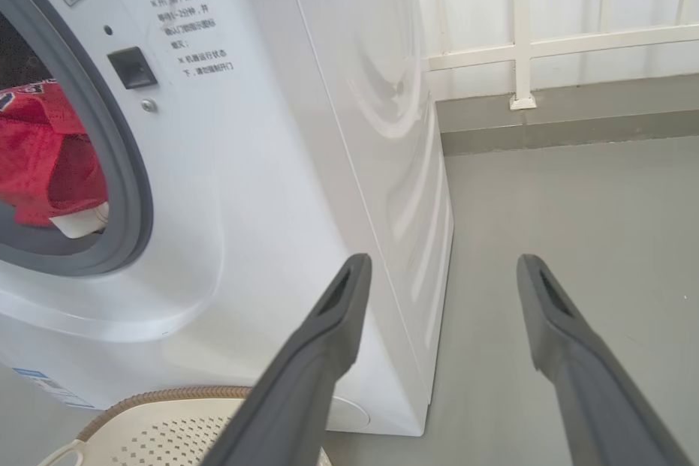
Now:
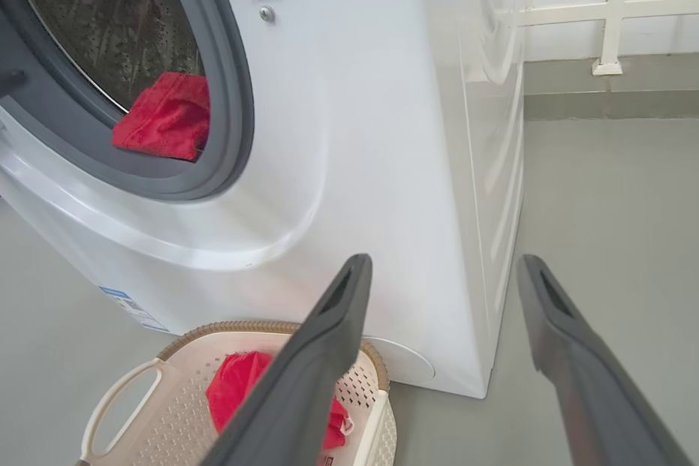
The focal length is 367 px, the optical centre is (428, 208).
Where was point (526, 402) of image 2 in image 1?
[463, 433]
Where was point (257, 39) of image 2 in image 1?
[144, 127]
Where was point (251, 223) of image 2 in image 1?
[164, 292]
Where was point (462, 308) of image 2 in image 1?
[377, 352]
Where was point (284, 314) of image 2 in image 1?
[209, 379]
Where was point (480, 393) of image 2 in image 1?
[418, 431]
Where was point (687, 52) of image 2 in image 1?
[593, 83]
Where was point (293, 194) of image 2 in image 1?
[200, 261]
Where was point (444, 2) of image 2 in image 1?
[307, 89]
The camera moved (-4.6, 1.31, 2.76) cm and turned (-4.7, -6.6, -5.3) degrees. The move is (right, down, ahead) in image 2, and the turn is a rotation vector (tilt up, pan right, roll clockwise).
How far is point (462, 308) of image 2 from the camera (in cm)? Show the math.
Match in image 1: (377, 352)
Lens distortion: small
Without the rotation = (377, 352) rotated by (4.7, 6.6, 5.3) degrees = (409, 314)
Parallax in x = 409 - 462 = -53 px
Pixels from centre = 409 - 428 = -19 px
Depth = (focal length * move right - pixels from centre * move ahead) / parallax = (367 * (-4.6) - (-19) * 2.76) / (-53) = (-1688.2 - (-52.44)) / (-53) = -1635.76 / (-53) = 30.9 cm
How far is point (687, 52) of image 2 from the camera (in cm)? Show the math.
Match in image 1: (593, 83)
Lens distortion: too large to triangulate
Estimated depth ~ 93.5 cm
